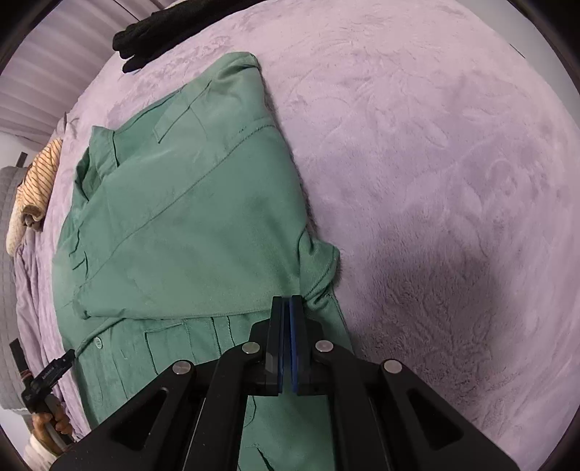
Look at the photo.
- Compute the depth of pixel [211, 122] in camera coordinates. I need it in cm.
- 14.2 cm.
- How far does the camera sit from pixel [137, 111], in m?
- I'd say 0.208 m.
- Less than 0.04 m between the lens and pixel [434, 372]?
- No.
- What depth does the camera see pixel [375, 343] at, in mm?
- Roughly 93 mm from the viewpoint.
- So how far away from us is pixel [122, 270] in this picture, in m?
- 0.167 m.
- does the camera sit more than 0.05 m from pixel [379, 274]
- Yes.
